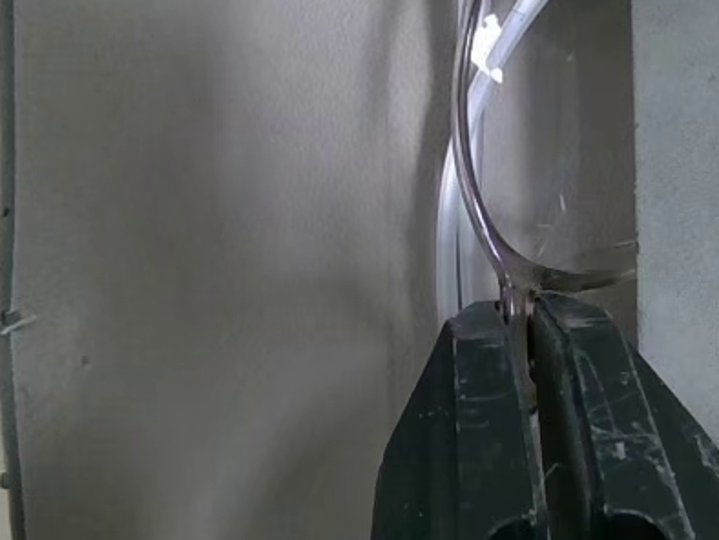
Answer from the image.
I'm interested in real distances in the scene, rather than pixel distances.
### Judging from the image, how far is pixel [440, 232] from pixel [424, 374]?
46mm

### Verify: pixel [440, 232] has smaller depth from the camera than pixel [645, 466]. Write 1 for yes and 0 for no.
0

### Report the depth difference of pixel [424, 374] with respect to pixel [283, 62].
-54mm

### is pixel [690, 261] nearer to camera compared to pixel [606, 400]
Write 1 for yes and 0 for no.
0

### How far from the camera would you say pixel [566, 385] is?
72mm

